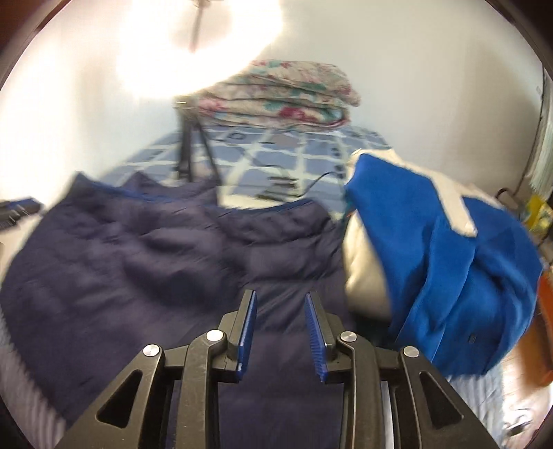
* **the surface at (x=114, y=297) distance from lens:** 16cm.
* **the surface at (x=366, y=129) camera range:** 112cm.
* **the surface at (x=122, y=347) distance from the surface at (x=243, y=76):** 92cm.
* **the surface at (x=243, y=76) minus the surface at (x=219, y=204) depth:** 35cm.
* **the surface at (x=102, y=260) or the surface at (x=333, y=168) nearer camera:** The surface at (x=102, y=260).
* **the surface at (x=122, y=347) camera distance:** 13cm.
